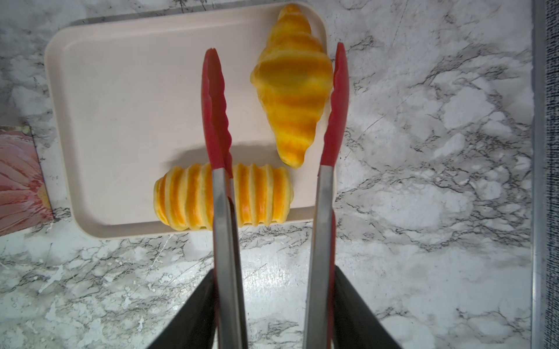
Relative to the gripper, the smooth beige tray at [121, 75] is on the left.
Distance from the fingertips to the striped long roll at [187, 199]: 132 mm.
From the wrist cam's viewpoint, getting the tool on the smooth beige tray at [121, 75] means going up.
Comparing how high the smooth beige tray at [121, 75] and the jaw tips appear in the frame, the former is higher.
